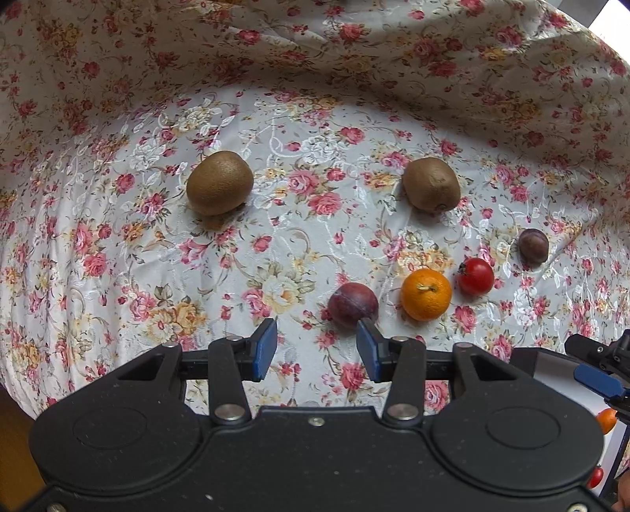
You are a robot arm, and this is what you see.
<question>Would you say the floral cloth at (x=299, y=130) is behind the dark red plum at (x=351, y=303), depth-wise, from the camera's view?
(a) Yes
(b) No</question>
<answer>(a) Yes</answer>
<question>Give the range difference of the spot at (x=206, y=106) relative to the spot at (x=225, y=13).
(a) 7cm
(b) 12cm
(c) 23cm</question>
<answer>(a) 7cm</answer>
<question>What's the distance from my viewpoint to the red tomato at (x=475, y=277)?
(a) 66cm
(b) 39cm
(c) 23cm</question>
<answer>(c) 23cm</answer>
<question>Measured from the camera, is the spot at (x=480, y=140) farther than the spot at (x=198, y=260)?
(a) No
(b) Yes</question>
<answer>(b) Yes</answer>
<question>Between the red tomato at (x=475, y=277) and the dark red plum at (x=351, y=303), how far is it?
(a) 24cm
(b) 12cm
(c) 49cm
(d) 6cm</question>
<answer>(b) 12cm</answer>
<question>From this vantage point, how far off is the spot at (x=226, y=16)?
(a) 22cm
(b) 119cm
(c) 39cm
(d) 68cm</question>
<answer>(a) 22cm</answer>
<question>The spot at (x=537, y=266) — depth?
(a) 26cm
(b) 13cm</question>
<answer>(a) 26cm</answer>
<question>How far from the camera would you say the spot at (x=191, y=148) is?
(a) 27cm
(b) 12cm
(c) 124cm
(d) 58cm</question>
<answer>(a) 27cm</answer>
